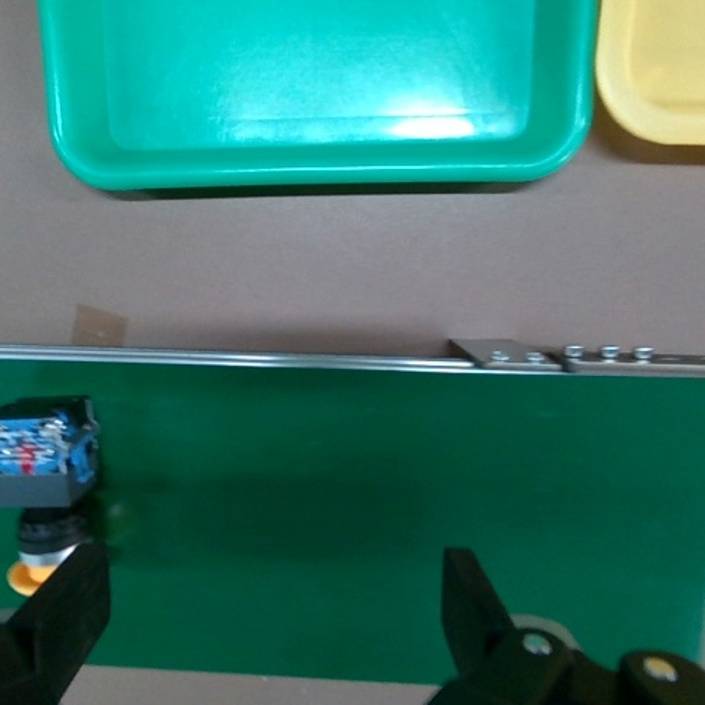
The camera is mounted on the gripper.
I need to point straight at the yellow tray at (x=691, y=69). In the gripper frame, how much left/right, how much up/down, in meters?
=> It's 0.189 meters to the right and 0.182 meters up in the gripper's frame.
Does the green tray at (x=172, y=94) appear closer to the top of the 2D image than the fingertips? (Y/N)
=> Y.
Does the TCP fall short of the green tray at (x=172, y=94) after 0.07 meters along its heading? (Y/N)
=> Y
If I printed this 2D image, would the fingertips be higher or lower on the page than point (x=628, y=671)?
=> In the 2D image, the fingertips appear higher than point (x=628, y=671).
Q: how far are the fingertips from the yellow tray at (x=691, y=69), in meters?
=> The yellow tray at (x=691, y=69) is 0.290 meters away.
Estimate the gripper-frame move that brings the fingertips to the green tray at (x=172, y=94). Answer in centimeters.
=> The fingertips will meet the green tray at (x=172, y=94) after a gripper-frame move of 6.1 centimeters to the left, 17.6 centimeters up and 14.3 centimeters forward.
